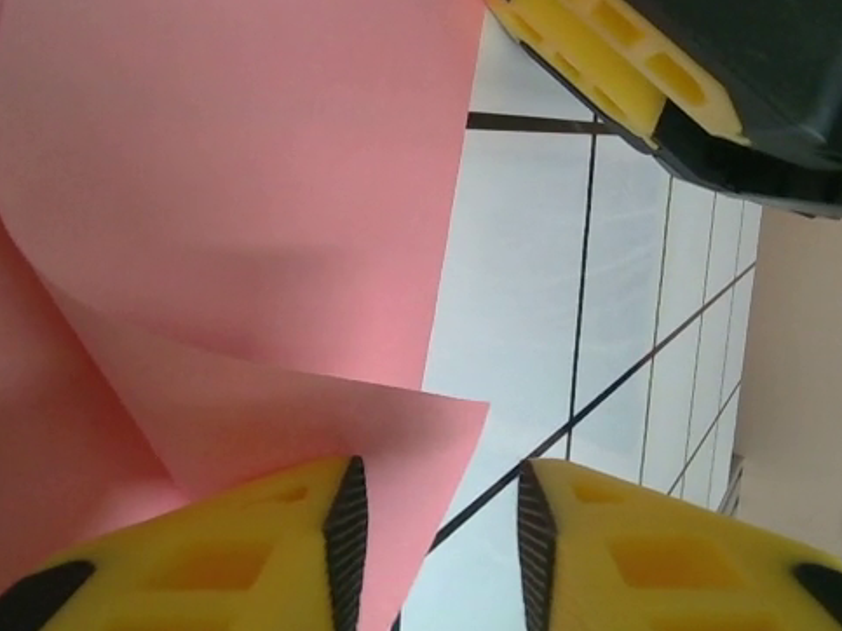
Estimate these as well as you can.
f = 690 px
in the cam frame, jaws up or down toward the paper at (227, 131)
It's up.
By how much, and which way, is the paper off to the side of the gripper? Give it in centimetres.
3.1 cm to the left, more or less.
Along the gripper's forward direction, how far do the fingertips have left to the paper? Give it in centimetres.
2.7 cm ahead.
